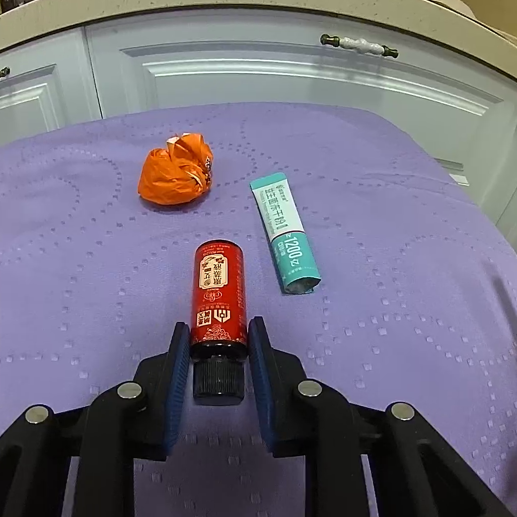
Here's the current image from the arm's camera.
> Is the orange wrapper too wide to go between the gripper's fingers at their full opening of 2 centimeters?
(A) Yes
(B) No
A
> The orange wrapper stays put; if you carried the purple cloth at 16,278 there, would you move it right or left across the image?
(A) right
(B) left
A
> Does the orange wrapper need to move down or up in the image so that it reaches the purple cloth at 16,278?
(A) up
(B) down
B
